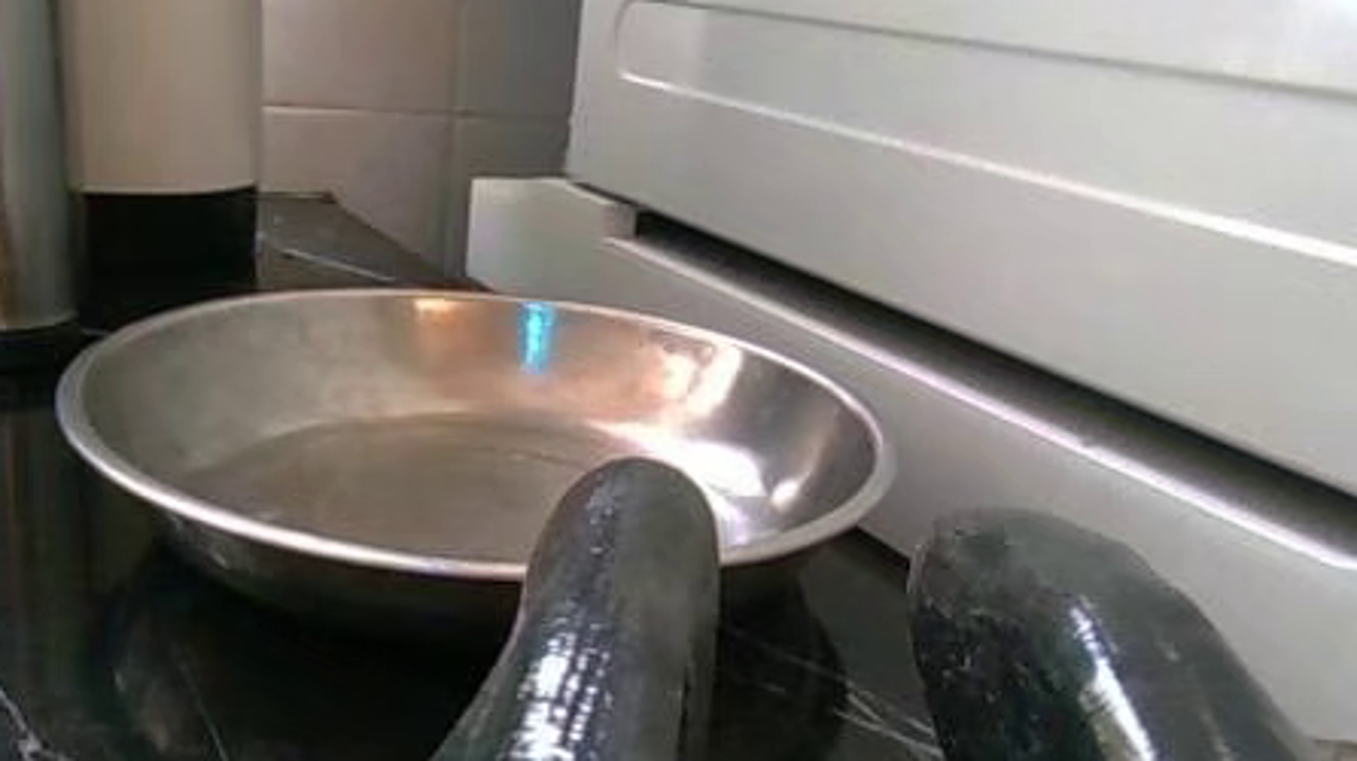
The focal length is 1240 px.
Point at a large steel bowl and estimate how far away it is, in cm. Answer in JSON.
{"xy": [366, 452], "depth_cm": 32.1}
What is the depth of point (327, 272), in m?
0.51
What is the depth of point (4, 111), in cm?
34.4
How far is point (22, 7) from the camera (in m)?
0.34
